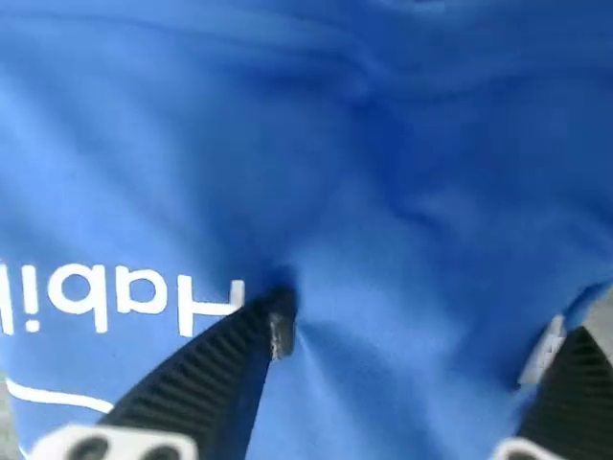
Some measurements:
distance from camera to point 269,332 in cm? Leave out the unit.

11.9

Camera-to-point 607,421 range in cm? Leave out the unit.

8.6

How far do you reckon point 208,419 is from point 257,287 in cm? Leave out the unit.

4.7

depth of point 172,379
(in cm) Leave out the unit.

9.2

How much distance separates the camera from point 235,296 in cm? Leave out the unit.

12.8

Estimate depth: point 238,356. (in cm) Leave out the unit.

10.1

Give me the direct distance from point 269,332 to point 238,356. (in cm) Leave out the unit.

1.9

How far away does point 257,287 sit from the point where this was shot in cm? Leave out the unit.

12.7

